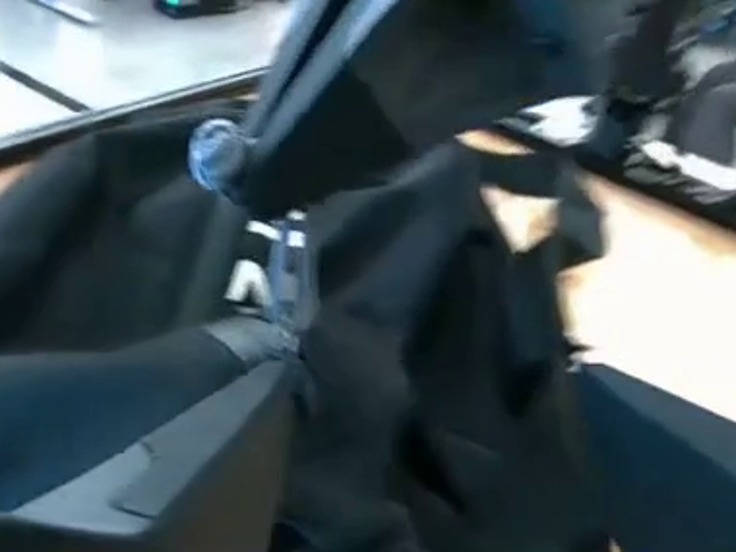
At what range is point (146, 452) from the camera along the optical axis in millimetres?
70

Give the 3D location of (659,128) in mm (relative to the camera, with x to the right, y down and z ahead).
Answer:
(327, -165, 698)

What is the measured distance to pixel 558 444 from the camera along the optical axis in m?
0.284

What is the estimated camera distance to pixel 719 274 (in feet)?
1.850

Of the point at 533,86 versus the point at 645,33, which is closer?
the point at 533,86

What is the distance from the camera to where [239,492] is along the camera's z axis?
75mm

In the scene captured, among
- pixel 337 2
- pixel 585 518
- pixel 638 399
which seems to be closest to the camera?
pixel 638 399

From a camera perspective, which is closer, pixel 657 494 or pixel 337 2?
pixel 657 494

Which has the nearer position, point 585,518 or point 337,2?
point 337,2

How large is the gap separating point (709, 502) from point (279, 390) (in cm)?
5.8

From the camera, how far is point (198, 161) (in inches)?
5.36

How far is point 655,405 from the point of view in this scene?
8.4cm

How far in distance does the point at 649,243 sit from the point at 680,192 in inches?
4.60

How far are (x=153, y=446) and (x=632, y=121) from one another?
69.9 cm

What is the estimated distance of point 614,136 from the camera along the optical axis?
2.227ft

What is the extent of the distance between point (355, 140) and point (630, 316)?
0.411 metres

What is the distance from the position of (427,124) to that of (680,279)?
0.482 meters

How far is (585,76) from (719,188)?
0.633m

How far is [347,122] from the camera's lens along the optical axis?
13.7 cm

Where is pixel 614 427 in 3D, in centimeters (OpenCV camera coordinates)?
(3.5, 2.1, 8.8)

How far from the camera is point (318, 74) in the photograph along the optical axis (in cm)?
13.2

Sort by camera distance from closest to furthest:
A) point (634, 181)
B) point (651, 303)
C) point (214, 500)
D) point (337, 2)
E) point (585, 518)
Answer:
point (214, 500)
point (337, 2)
point (585, 518)
point (651, 303)
point (634, 181)

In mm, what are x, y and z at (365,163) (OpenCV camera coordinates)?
(-1, -26, 144)
